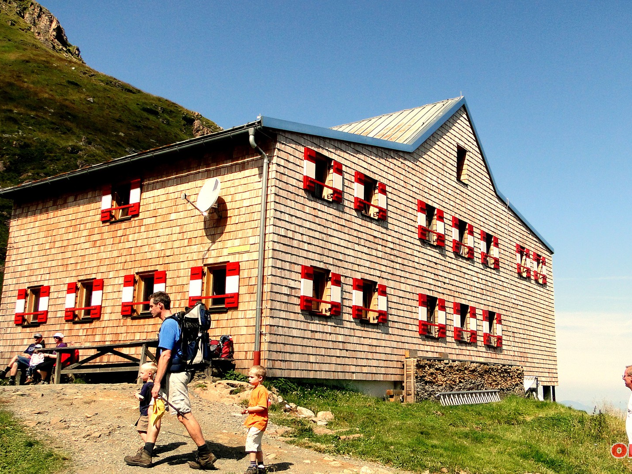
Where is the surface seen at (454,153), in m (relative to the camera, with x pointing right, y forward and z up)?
(5.32, 24.93, 3.21)

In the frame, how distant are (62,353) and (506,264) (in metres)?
18.1

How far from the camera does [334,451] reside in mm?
10012

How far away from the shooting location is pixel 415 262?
68.5ft

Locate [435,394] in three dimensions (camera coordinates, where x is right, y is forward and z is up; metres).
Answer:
(3.56, 19.35, -4.69)

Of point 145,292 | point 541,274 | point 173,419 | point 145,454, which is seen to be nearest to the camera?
point 145,454

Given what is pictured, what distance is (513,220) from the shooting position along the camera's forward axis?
29184 mm

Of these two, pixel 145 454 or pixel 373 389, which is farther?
pixel 373 389

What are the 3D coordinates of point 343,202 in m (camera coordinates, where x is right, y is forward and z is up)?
(0.76, 17.92, 0.93)

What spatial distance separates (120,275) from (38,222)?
464cm

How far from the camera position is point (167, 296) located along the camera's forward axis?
332 inches

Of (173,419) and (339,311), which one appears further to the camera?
(339,311)

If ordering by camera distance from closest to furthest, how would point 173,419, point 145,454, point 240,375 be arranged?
point 145,454 → point 173,419 → point 240,375

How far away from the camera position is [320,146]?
1738cm

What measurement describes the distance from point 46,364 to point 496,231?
1828 centimetres

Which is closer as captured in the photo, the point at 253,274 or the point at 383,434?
the point at 383,434

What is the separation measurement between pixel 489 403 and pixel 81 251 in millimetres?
13484

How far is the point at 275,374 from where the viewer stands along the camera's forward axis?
49.0ft

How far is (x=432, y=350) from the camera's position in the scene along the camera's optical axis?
21.1m

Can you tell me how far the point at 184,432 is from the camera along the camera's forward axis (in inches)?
406

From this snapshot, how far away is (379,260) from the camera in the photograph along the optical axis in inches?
751

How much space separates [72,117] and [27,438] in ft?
219

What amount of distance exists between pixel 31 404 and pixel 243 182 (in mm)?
7133
